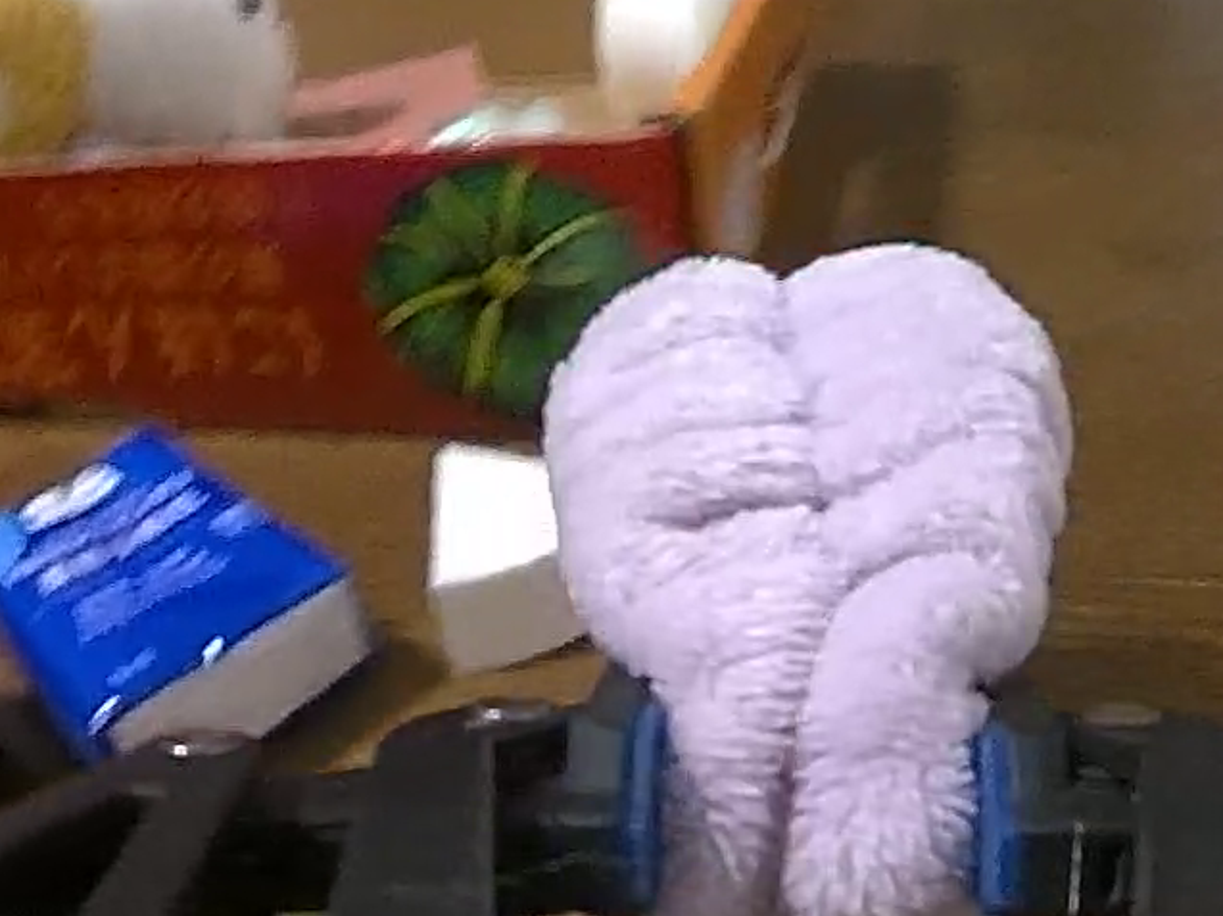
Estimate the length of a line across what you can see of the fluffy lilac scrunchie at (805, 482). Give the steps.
Physical size ≈ 3.7 cm
Edges: (612, 656), (1043, 622)
Apparent size = √((1043 - 612)² + (656 - 622)²) = 432 px
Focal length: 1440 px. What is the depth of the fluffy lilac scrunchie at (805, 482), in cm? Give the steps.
Distance from the camera = focal length × physical size / apparent size = 1440 × 3.7 / 432 = 12.3 cm
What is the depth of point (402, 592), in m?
0.260
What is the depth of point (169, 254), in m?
0.287
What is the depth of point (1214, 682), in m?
0.228
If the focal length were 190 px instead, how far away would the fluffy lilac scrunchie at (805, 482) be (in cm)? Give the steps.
Distance from the camera = focal length × physical size / apparent size = 190 × 3.7 / 432 = 1.6 cm
